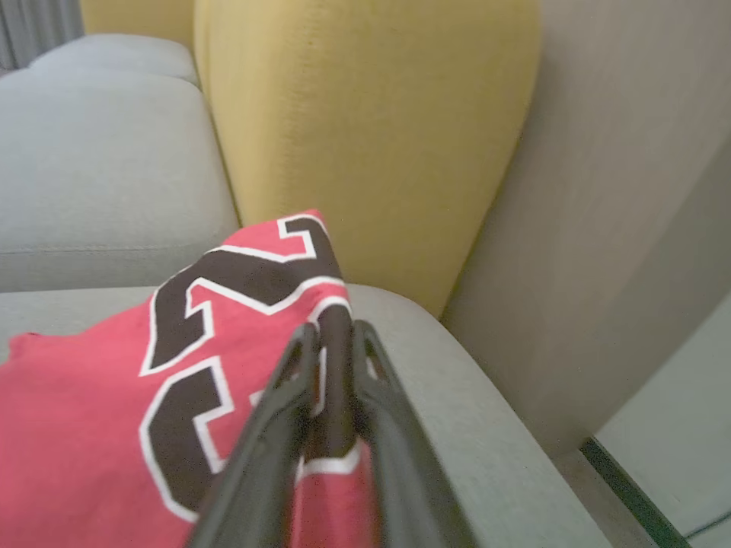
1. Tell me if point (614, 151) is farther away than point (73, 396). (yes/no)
yes
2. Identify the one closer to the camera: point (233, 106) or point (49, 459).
point (49, 459)
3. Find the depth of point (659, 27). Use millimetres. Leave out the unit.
367
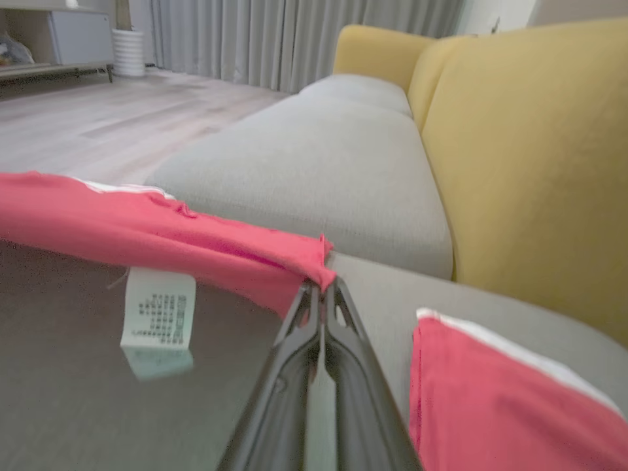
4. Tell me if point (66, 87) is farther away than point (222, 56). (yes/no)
no
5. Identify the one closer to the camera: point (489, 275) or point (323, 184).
point (489, 275)
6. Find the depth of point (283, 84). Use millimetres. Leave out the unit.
3427
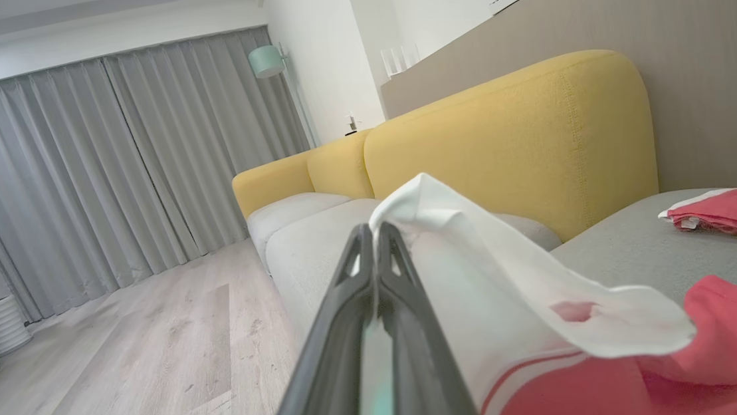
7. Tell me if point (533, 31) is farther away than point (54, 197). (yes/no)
no
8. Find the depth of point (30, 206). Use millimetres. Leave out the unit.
2703
